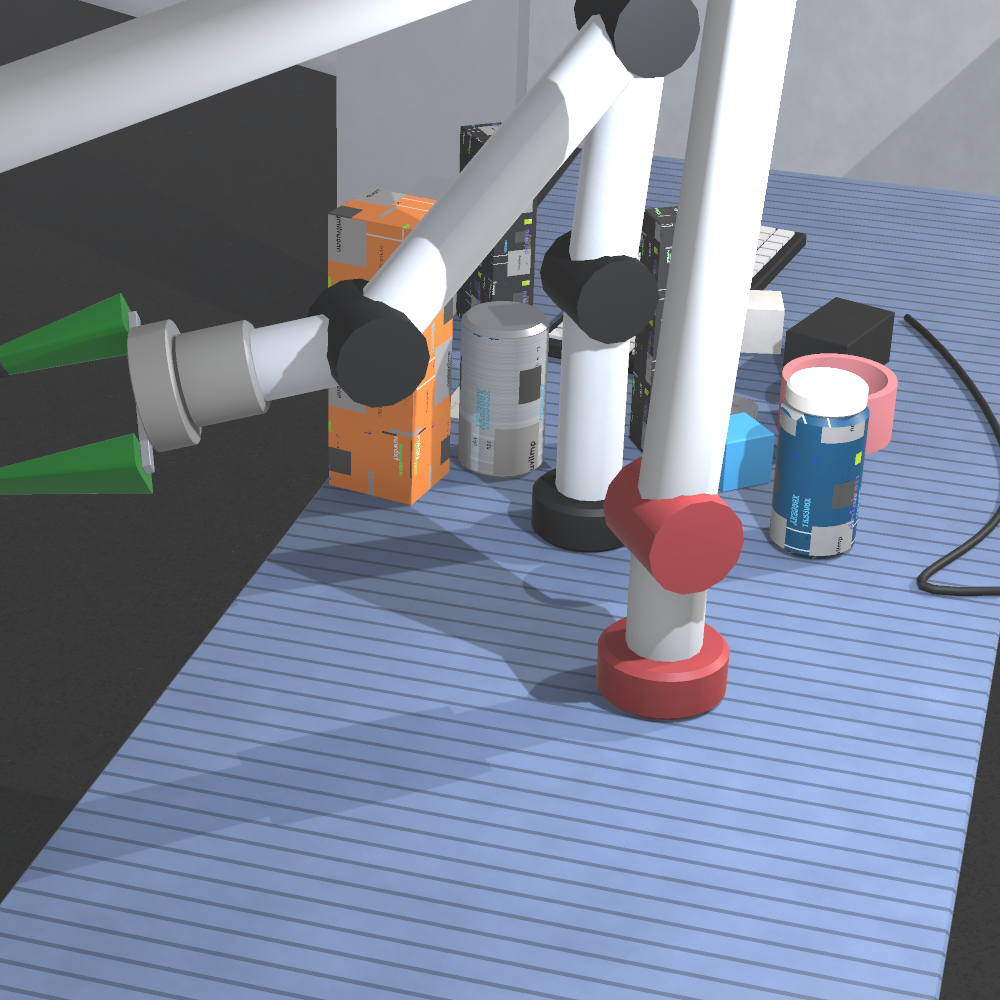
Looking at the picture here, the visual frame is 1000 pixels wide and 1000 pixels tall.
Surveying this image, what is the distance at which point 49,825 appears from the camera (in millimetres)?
2917

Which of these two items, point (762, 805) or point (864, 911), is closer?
point (864, 911)

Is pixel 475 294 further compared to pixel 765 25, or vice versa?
pixel 475 294

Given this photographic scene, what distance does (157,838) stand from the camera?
1344mm

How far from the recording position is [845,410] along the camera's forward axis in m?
1.613

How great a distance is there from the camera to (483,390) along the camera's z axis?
173.4cm

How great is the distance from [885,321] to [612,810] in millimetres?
709

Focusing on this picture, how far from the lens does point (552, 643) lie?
1.553m

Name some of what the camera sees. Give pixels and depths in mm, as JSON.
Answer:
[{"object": "block", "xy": [763, 323], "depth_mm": 1980}]

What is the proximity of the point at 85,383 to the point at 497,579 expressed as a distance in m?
2.585

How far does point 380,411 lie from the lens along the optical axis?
170.0cm

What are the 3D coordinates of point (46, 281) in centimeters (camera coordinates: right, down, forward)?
(-88.1, -42.4, 450.8)

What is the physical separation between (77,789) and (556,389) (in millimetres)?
1309

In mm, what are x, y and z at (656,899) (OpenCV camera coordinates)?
(88, 225, 1307)

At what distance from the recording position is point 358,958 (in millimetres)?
1253

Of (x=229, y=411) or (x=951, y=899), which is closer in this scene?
(x=951, y=899)

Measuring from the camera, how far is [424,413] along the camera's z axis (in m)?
1.707

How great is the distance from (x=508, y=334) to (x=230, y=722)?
406 mm
